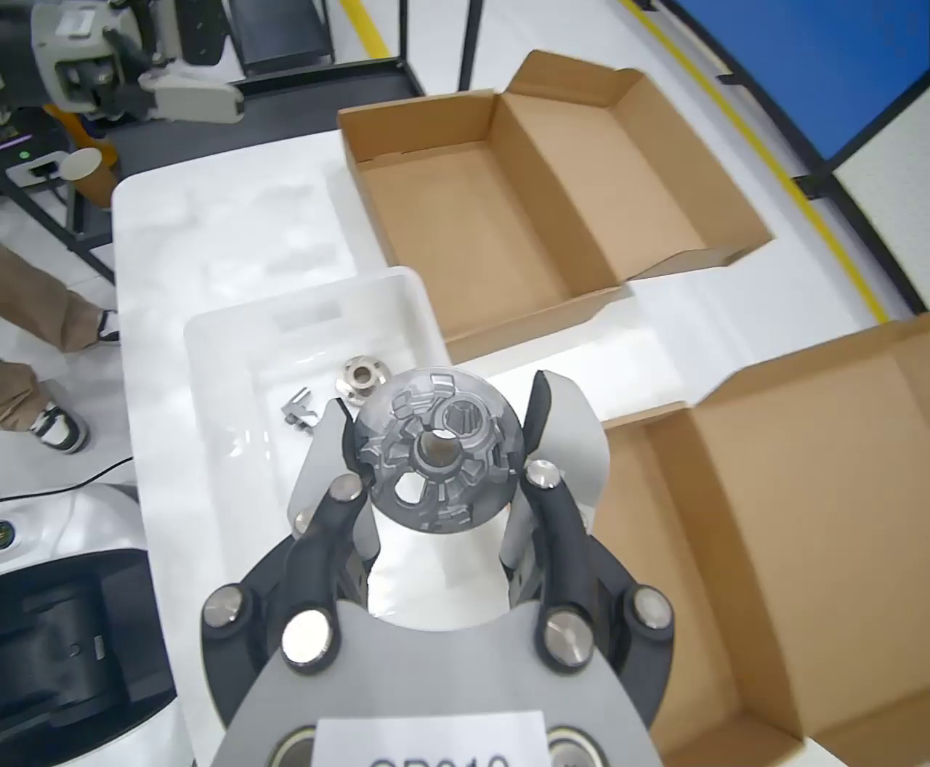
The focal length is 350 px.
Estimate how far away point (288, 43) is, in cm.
127.7
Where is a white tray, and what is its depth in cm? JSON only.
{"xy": [219, 406], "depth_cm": 33.0}
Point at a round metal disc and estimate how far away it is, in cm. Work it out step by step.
Position in the image: (442, 456)
Edge pixels: (431, 368), (450, 533)
Apparent size = √((450 − 431)² + (533 − 368)²) = 166 px
True size ≈ 5.3 cm
Depth = focal length × true size / apparent size = 350 × 5.3 / 166 = 11.2 cm
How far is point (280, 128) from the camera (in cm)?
68.4
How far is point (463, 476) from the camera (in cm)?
11.0
